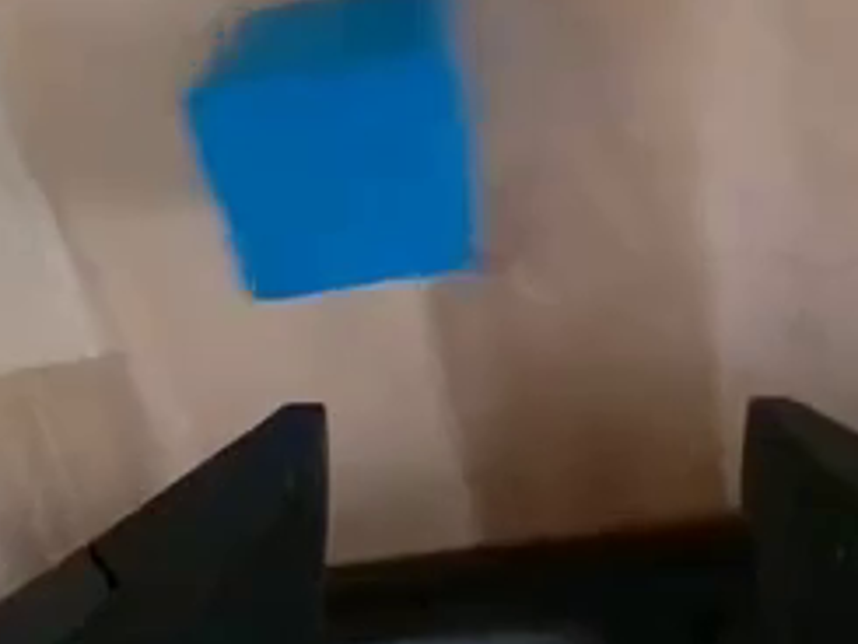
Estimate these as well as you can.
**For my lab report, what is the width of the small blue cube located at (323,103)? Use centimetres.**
3.2 cm

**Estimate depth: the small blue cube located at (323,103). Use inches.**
5.2 in

